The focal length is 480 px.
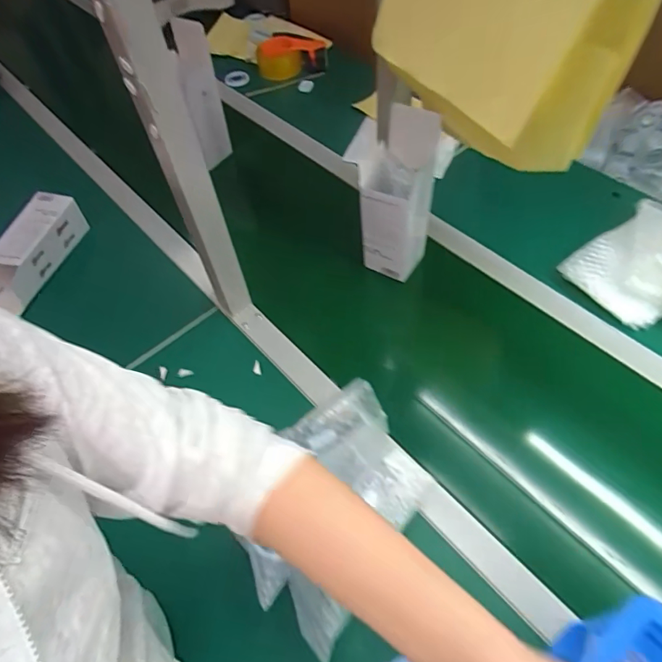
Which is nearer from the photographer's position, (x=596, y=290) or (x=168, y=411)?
(x=168, y=411)

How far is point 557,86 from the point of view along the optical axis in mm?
508

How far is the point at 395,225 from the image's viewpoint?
0.686 metres

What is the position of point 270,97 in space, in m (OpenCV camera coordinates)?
(-0.141, -0.542, 1.113)

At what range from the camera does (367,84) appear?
1012 mm

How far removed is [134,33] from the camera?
0.401 metres

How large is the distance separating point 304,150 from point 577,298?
1.897ft

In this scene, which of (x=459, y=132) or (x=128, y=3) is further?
(x=459, y=132)

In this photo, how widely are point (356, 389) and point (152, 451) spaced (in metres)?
0.309

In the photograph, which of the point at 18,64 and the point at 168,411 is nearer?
the point at 168,411

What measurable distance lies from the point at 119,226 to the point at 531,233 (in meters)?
0.845

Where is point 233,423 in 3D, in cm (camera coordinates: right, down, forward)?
(-6.7, 6.4, 33.0)

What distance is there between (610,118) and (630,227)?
0.806 meters

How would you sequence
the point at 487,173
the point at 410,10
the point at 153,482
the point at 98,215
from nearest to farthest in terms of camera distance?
the point at 153,482 < the point at 410,10 < the point at 98,215 < the point at 487,173

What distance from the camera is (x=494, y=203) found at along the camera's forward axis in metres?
1.047

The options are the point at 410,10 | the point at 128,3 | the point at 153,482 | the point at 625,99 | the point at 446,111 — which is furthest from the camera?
the point at 625,99

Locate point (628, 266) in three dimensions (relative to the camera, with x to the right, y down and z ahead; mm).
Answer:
(429, -93, 690)

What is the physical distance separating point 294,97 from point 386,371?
65.6 cm

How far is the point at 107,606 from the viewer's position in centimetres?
23.9

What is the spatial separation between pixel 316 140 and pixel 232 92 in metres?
0.249

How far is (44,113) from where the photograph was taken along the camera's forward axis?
3.475 ft

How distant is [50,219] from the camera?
30.95 inches

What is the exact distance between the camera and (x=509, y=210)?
104.5 centimetres
